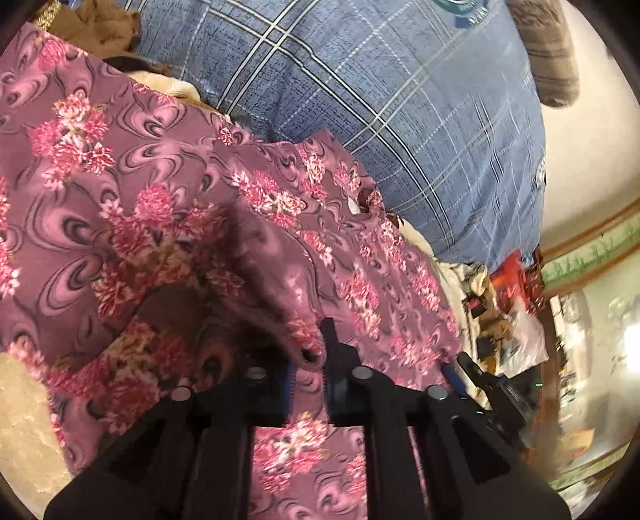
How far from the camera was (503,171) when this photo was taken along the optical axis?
35.4 cm

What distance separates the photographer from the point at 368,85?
0.208m

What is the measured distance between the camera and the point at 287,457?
4.22 inches

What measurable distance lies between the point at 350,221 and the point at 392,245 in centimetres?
7.9

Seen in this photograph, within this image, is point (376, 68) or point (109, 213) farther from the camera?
point (376, 68)

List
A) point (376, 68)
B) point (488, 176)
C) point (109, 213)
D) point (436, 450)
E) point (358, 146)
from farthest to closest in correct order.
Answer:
point (488, 176) > point (358, 146) > point (376, 68) > point (109, 213) > point (436, 450)

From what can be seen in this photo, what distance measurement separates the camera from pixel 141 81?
118 millimetres

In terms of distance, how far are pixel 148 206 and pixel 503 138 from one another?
496 millimetres

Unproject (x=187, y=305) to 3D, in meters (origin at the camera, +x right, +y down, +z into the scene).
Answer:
(-0.059, 0.021, 0.107)

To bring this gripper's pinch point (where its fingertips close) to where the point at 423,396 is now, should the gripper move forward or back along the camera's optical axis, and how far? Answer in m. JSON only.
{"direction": "back", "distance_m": 0.061}

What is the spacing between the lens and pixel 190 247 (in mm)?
115

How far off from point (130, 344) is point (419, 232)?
1.512 feet

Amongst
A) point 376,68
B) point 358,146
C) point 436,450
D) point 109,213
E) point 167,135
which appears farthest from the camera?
point 358,146

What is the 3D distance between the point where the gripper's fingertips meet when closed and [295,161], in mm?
151

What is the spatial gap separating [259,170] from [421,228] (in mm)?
352

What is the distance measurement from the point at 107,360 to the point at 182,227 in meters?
0.075

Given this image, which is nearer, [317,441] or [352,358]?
[352,358]

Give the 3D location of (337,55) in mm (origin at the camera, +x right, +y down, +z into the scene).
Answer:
(26, -199, 176)

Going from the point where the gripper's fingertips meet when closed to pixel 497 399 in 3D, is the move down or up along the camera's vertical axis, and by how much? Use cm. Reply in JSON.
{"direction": "down", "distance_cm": 10.8}

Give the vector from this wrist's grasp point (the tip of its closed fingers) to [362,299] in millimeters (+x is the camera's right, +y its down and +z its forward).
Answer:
(45, -2, 75)

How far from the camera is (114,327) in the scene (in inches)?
2.99

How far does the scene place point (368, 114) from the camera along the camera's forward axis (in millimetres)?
235

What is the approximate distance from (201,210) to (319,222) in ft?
0.327

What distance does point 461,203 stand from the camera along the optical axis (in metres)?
0.387

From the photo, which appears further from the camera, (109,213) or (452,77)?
(452,77)

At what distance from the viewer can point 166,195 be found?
0.112m

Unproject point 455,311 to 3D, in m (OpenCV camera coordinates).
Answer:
(0.318, 0.109, 0.468)
